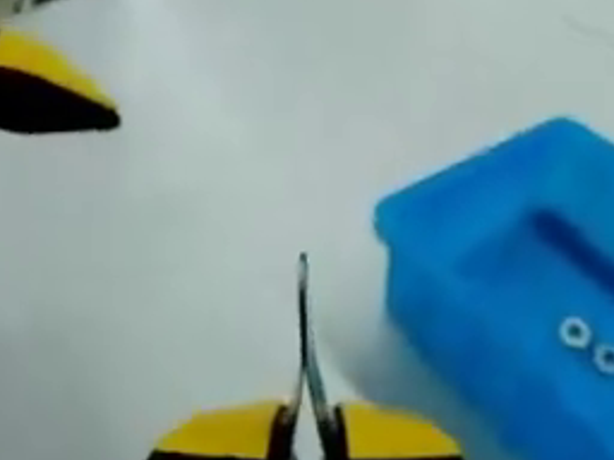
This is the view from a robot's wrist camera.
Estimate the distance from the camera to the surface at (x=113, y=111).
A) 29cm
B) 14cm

B

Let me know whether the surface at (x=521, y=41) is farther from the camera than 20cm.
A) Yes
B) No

A

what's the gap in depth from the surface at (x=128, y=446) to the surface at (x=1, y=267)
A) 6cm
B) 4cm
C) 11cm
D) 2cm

A

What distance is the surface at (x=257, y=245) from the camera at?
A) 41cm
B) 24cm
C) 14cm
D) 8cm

B

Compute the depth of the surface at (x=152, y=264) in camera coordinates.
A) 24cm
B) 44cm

A

